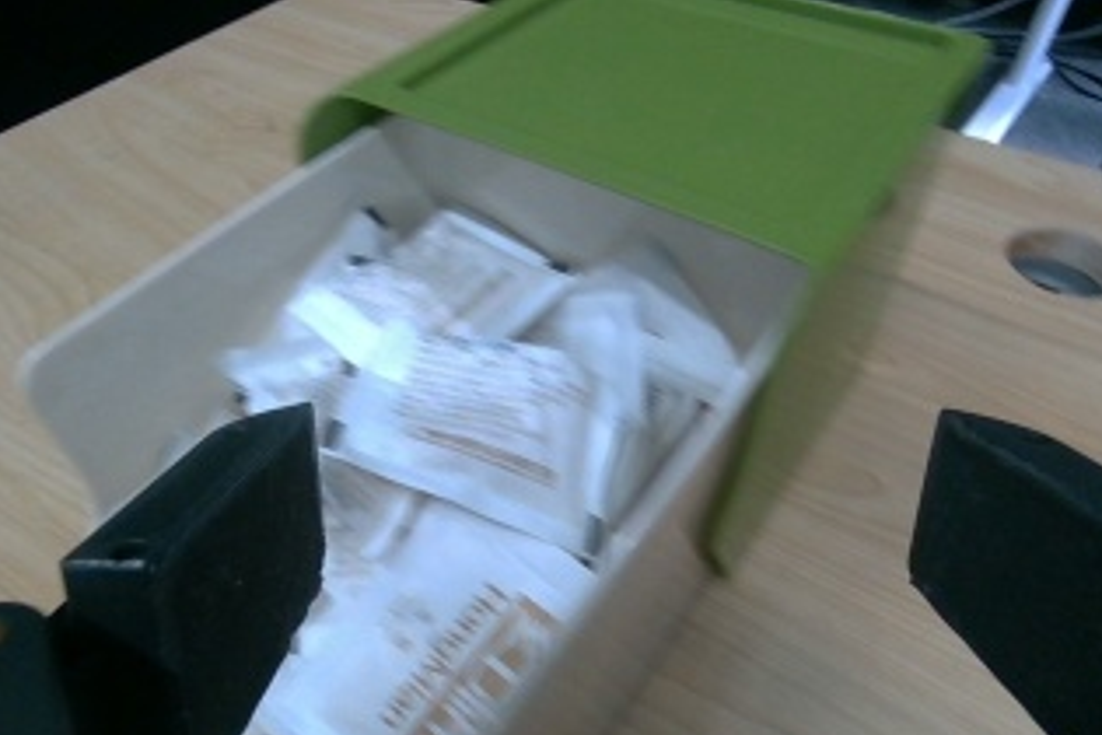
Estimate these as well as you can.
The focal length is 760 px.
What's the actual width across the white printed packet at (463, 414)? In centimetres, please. Approx. 5.9 centimetres.
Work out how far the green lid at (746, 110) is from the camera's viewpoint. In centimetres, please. Approx. 19.7 centimetres.
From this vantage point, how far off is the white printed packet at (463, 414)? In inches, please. Approx. 7.0 inches.
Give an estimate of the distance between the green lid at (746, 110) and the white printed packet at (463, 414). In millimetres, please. Approx. 109 millimetres.
